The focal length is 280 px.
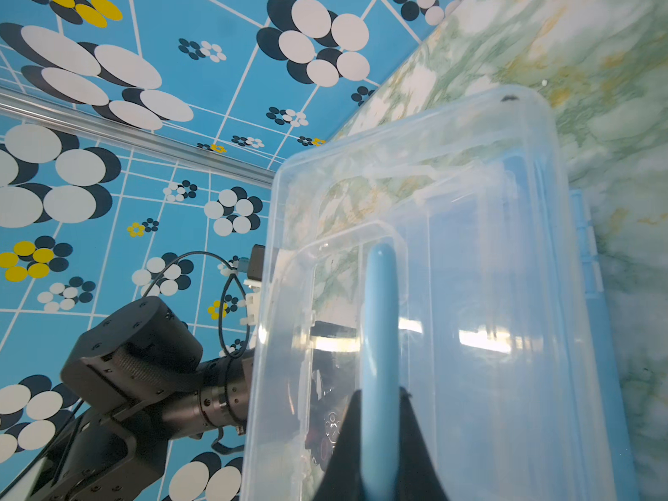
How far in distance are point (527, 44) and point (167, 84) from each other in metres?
0.61

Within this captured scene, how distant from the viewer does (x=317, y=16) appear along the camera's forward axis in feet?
1.29

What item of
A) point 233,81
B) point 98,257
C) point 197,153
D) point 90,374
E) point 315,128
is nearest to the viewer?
point 90,374

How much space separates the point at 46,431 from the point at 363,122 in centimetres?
80.7

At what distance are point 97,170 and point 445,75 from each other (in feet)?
2.53

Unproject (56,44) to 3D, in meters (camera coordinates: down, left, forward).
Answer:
(-0.316, 0.448, 0.528)

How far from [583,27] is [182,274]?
82.9 centimetres

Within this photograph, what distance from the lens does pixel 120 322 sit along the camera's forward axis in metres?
0.26

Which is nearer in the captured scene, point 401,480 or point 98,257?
point 401,480

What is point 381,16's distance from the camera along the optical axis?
0.37m

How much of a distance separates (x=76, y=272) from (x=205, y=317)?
0.26m

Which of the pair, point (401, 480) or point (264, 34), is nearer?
point (401, 480)

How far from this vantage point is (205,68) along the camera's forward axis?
1.714 feet

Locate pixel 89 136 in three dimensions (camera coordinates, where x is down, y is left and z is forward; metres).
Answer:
(-0.241, 0.539, 0.713)

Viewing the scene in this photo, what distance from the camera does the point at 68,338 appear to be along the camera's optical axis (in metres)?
0.66

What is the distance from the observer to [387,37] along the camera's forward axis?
0.40 m

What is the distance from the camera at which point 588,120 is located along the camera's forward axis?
6.90 inches

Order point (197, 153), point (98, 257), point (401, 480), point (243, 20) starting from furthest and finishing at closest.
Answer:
point (197, 153) > point (98, 257) > point (243, 20) > point (401, 480)

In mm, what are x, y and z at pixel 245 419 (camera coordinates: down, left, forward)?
(141, 76, 268)

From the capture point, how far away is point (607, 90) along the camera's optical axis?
0.548 ft

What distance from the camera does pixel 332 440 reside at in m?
0.23

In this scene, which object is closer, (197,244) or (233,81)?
(233,81)

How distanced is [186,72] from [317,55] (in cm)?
24.9
